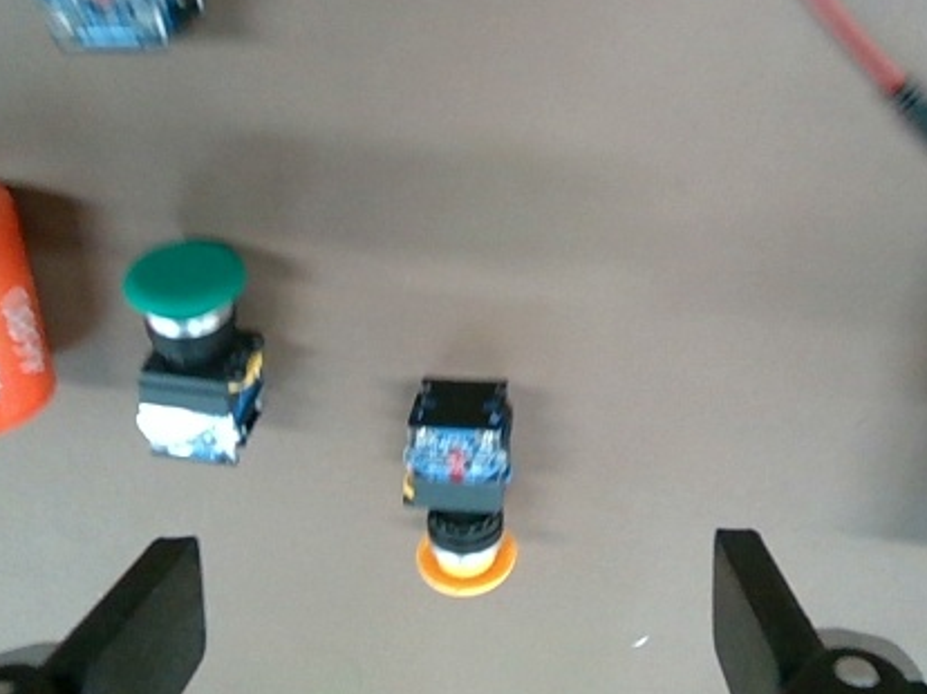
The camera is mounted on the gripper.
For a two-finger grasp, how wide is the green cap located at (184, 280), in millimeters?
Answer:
38 mm
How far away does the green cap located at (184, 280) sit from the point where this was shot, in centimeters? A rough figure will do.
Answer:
29 cm
